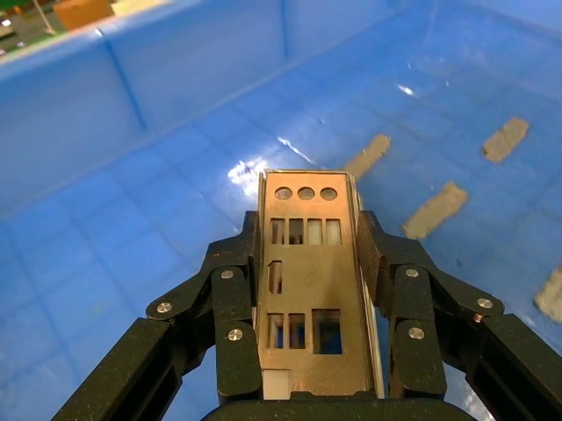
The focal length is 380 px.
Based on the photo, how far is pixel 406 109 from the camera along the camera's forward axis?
0.260m

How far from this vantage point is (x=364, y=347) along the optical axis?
137mm

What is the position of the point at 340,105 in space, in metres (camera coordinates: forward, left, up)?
(0.267, -0.041, 0.073)

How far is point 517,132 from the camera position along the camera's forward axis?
238 millimetres

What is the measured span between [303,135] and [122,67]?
115 millimetres

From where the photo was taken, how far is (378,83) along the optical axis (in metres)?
0.280

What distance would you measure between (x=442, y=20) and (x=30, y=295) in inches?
14.25

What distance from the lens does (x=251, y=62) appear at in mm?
274

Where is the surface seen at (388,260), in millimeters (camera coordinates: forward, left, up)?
(125, -35, -17)

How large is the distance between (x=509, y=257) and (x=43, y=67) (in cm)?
25.3

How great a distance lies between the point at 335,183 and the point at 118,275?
0.119 m

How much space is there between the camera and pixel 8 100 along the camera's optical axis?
194mm

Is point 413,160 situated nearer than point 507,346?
No

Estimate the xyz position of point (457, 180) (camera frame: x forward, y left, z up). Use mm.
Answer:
(218, -101, 17)

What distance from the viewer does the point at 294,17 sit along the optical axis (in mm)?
277

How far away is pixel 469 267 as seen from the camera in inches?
7.22

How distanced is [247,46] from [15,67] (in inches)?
5.45

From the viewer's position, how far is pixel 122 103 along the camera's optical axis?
0.232 meters

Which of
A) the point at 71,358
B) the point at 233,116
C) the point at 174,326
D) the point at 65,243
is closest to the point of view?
the point at 174,326

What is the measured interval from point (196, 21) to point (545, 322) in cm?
24.5

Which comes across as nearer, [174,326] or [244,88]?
[174,326]

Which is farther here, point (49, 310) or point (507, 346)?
point (49, 310)

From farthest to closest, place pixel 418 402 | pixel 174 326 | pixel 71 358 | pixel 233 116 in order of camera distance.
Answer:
pixel 233 116, pixel 71 358, pixel 174 326, pixel 418 402
